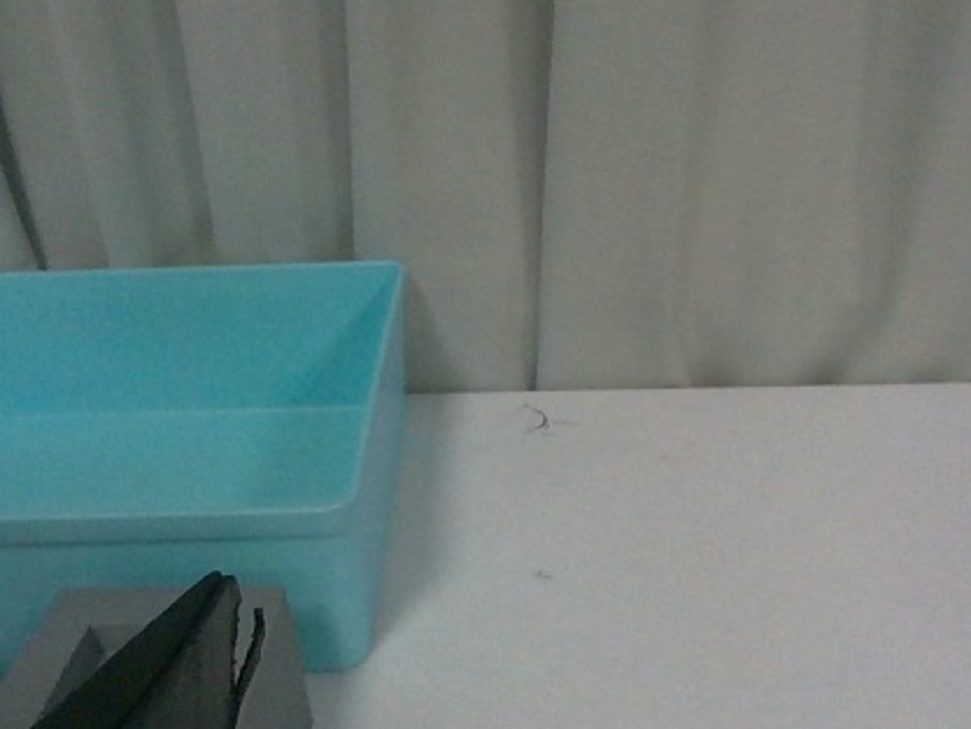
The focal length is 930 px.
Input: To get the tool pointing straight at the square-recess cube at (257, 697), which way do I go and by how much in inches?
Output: left 3.7, then down 7.5
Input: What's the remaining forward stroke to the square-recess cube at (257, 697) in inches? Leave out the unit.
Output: 5.8
